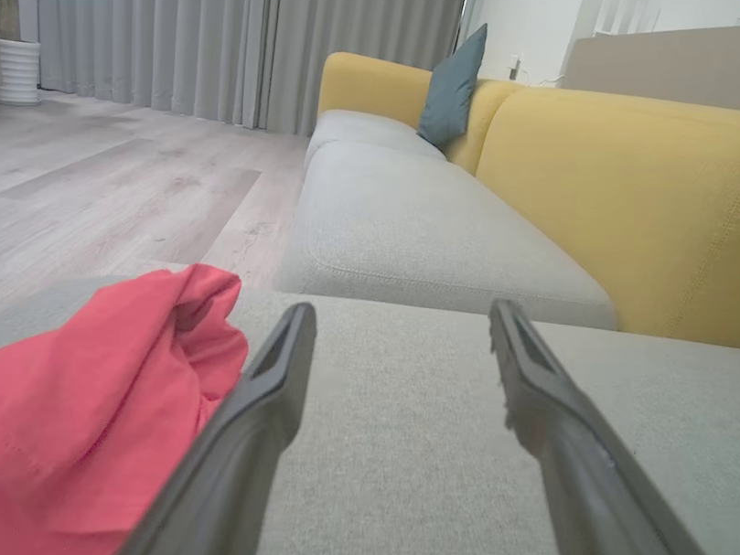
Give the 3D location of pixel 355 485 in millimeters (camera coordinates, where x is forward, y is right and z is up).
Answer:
(262, -8, -122)

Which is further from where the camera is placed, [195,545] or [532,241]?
[532,241]

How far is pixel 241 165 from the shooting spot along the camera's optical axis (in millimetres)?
2446

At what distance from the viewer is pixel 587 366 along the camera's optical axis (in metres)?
0.424

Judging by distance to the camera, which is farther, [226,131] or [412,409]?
[226,131]

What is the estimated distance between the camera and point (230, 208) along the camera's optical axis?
177.3 centimetres

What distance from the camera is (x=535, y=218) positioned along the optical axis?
1.152 metres

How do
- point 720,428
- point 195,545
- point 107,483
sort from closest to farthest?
point 195,545
point 107,483
point 720,428

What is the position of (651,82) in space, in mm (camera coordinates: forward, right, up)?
(1231, 821, 570)

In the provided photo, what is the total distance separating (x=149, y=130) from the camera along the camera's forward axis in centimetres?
280.9

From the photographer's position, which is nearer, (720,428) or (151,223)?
(720,428)

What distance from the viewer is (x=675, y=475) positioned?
302mm

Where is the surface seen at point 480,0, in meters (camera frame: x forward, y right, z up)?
(2.970, 0.755, 1.896)

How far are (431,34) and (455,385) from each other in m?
3.667

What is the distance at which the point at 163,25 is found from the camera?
3261 mm

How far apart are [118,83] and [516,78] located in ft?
9.560

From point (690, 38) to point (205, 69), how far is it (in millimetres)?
3233

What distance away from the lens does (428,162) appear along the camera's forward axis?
4.811 feet

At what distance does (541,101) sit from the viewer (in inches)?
50.32

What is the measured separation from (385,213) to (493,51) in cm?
222.6

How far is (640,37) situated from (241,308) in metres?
1.515

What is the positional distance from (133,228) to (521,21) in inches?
80.83

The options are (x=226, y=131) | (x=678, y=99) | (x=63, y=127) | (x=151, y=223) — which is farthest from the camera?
(x=226, y=131)
